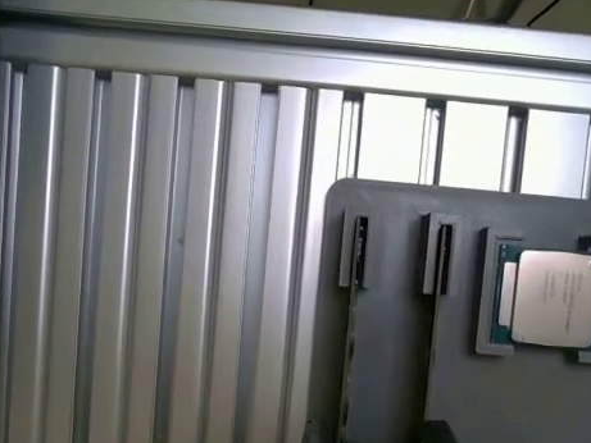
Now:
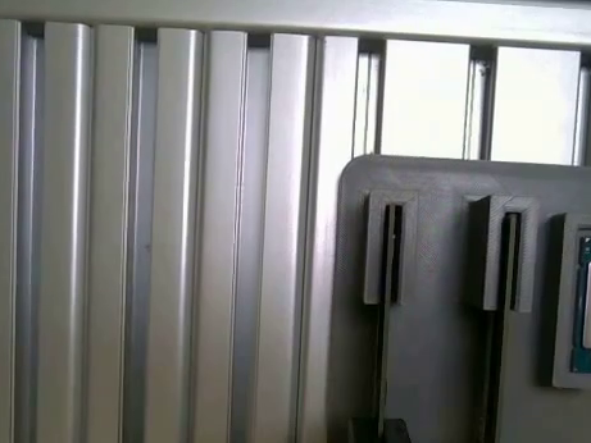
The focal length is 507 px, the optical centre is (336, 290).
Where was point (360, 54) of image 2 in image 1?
[345, 101]
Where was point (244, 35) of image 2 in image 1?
[259, 86]
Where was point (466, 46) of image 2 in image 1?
[423, 99]
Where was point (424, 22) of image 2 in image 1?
[393, 80]
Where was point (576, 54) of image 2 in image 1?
[505, 108]
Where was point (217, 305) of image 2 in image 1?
[232, 285]
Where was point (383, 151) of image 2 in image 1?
[359, 175]
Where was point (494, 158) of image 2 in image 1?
[440, 182]
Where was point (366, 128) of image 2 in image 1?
[347, 157]
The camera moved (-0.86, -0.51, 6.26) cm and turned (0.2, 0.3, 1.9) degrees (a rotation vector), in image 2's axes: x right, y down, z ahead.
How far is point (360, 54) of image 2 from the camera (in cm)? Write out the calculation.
Same point in image 1: (345, 101)
Lens distortion: small
Without the rotation = (345, 101) rotated by (-0.2, -0.3, -1.9) degrees = (336, 103)
Shift in y = 103 - 54 = 49 px
Pixels from centre = 103 - 290 = -187 px
Depth = (focal length * move down - pixels from centre * move ahead) / shift = (507 * (-0.51) - (-187) * 6.26) / 49 = (-258.57 - (-1170.62)) / 49 = 912.05 / 49 = 18.6 cm
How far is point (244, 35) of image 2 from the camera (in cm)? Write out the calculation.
Same point in image 1: (259, 86)
Lens distortion: small
Without the rotation = (259, 86) rotated by (-0.2, -0.3, -1.9) degrees = (250, 91)
Shift in y = 91 - 35 = 56 px
Pixels from centre = 91 - 290 = -199 px
Depth = (focal length * move down - pixels from centre * move ahead) / shift = (507 * (-0.51) - (-199) * 6.26) / 56 = (-258.57 - (-1245.74)) / 56 = 987.17 / 56 = 17.6 cm
